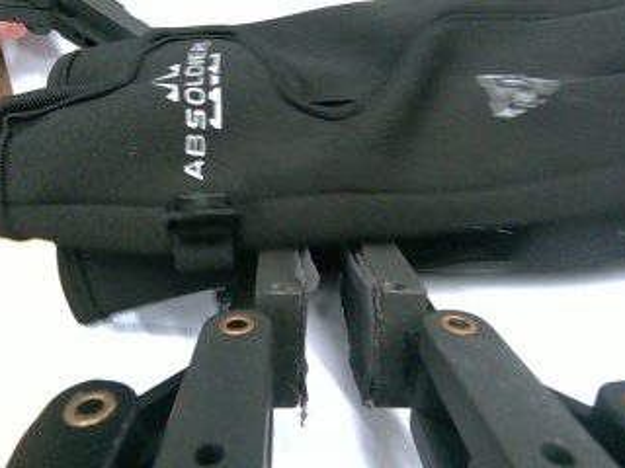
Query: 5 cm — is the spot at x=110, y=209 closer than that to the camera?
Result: No
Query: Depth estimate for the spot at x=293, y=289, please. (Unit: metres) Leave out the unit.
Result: 0.08
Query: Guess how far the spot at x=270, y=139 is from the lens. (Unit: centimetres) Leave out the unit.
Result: 10
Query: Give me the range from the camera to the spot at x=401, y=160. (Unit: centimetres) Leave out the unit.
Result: 10
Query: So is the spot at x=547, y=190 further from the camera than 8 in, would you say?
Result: No
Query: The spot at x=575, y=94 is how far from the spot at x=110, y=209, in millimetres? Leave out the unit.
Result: 109
